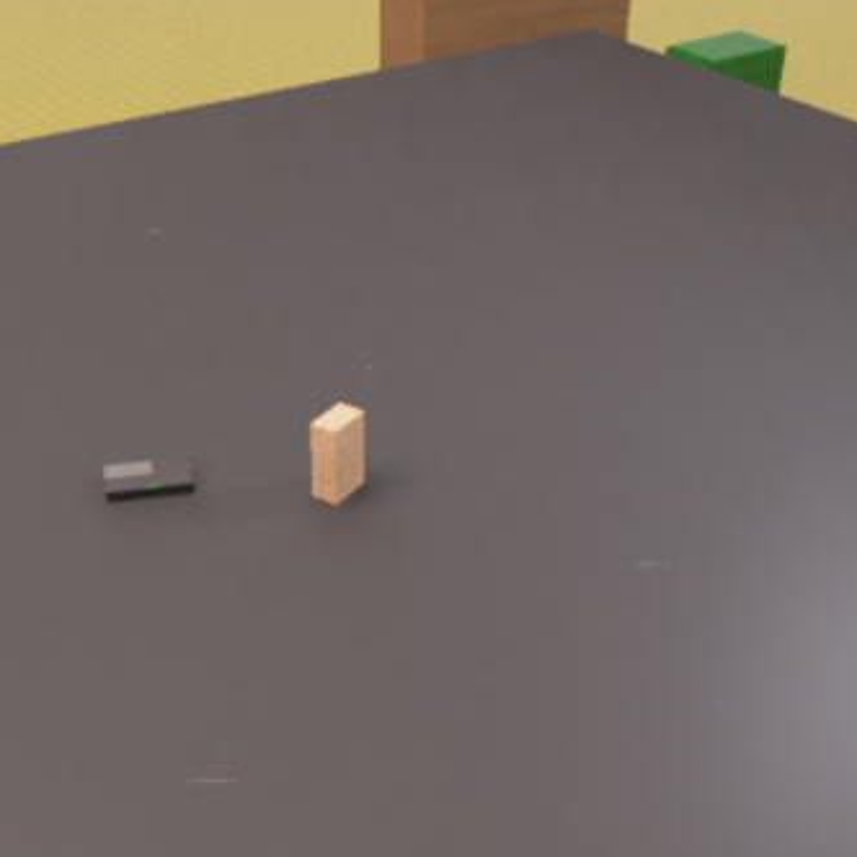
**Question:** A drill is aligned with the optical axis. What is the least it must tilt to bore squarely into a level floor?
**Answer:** approx. 59 deg

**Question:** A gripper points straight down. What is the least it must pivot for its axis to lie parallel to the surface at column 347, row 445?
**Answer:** approx. 0 deg

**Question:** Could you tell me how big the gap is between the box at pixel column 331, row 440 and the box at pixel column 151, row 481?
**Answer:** approx. 7.7 cm

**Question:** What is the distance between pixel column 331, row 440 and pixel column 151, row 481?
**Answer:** approx. 12.5 cm

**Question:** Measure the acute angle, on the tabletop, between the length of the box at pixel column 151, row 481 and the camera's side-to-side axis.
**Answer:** approx. 14 deg

